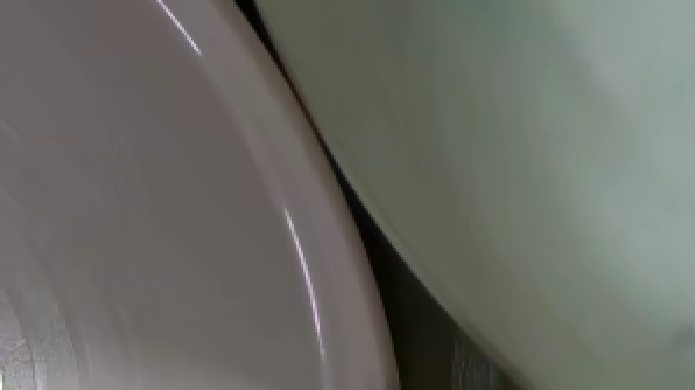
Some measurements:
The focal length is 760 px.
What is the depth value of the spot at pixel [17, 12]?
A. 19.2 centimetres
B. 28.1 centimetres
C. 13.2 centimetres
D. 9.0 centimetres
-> D
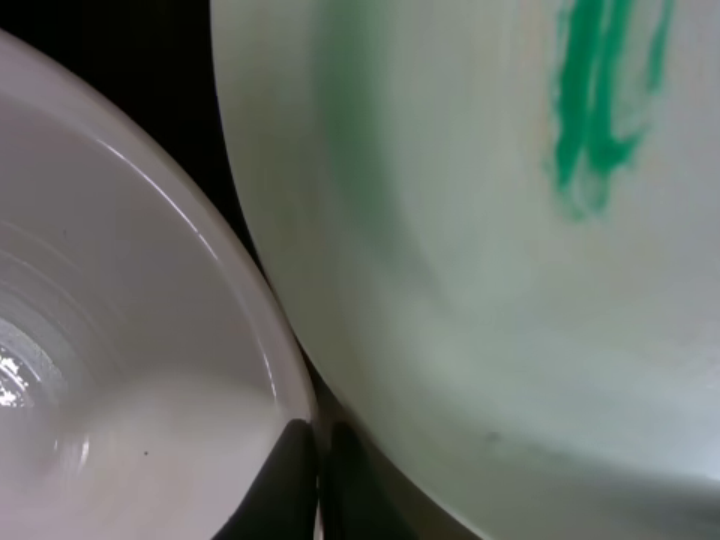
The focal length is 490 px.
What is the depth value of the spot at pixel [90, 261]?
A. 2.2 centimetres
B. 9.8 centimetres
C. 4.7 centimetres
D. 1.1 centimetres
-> B
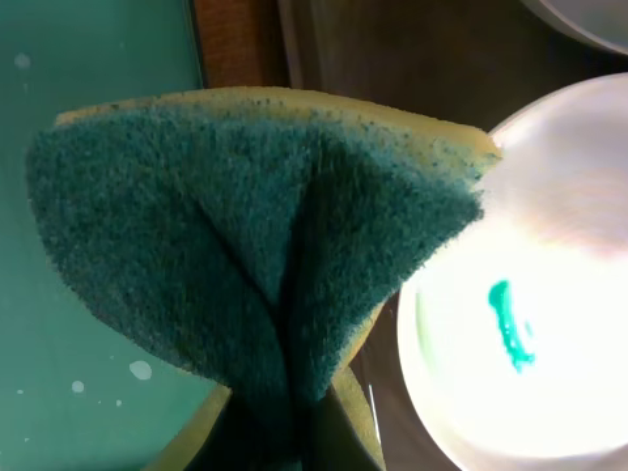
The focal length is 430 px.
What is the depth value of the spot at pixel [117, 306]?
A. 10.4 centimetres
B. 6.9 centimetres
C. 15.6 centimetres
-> B
